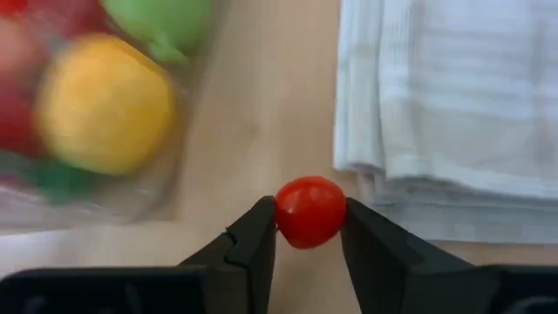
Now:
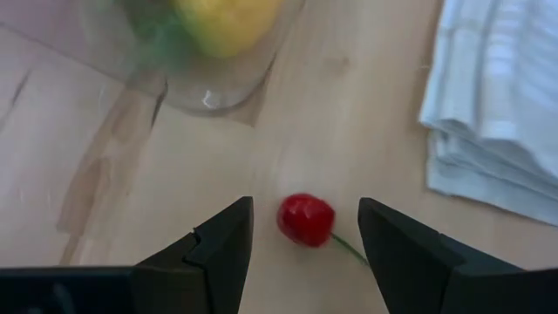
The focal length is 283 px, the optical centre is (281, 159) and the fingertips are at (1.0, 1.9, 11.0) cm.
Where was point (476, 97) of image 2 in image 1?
[377, 131]
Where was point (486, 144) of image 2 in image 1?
[402, 182]
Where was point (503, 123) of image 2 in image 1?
[406, 156]
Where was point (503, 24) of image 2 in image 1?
[390, 40]
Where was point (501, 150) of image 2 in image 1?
[426, 184]
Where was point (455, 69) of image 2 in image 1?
[353, 104]
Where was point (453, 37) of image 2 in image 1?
[349, 68]
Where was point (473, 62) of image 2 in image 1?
[370, 91]
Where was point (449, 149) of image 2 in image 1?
[376, 190]
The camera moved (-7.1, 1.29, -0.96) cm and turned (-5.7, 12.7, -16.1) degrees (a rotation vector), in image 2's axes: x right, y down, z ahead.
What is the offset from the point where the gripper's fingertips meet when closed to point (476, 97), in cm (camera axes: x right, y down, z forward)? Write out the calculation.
Same point in image 1: (377, 131)
Lens distortion: small
With the camera's turn undone = (377, 131) rotated by (5.7, -12.7, 16.1) degrees = (320, 123)
Parallax in x = 320 - 476 = -156 px
Pixels from centre = 320 - 281 = 39 px
Depth = (focal length * move right - pixels from centre * move ahead) / parallax = (283 * (-7.1) - 39 * (-0.96)) / (-156) = (-2009.3 - (-37.44)) / (-156) = -1971.86 / (-156) = 12.6 cm
Right of the camera = (x - centre x) * depth / focal length = (476 - 281) * 12.6 / 283 = 8.7 cm
Down from the camera = (y - centre y) * depth / focal length = (97 - 159) * 12.6 / 283 = -2.8 cm
From the fingertips = (right, down, depth) - fingertips = (8.7, -2.8, 12.6) - (1.0, 1.9, 11.0) = (7.7, -4.7, 1.6) cm
Between the fingers? no
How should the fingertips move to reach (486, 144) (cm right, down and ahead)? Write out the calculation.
Same point in image 1: (402, 182)
Lens distortion: small
With the camera's turn undone = (402, 182) rotated by (5.7, -12.7, 16.1) degrees = (327, 175)
Parallax in x = 327 - 486 = -159 px
Pixels from centre = 327 - 281 = 46 px
Depth = (focal length * move right - pixels from centre * move ahead) / parallax = (283 * (-7.1) - 46 * (-0.96)) / (-159) = (-2009.3 - (-44.16)) / (-159) = -1965.14 / (-159) = 12.4 cm
Right of the camera = (x - centre x) * depth / focal length = (486 - 281) * 12.4 / 283 = 9.0 cm
Down from the camera = (y - centre y) * depth / focal length = (144 - 159) * 12.4 / 283 = -0.7 cm
From the fingertips = (right, down, depth) - fingertips = (9.0, -0.7, 12.4) - (1.0, 1.9, 11.0) = (8.0, -2.6, 1.4) cm
Between the fingers? no
